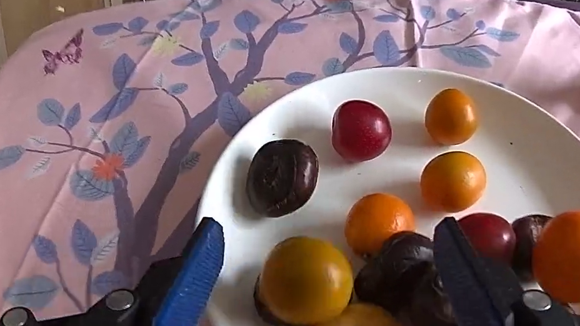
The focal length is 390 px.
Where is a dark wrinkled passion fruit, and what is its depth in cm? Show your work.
Position in the image: (282, 178)
Endpoints: (282, 139), (282, 215)
Size in the image = 215 − 139 = 76 px
True size ≈ 4.3 cm
Distance = focal length × true size ÷ size in the image = 390 × 4.3 ÷ 76 = 22.1 cm
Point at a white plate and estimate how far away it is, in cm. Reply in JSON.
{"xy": [539, 170], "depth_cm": 24.4}
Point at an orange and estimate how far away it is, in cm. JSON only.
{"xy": [577, 260], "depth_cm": 13.9}
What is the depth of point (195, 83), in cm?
31.2
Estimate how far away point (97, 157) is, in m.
0.252
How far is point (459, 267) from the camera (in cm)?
9.3
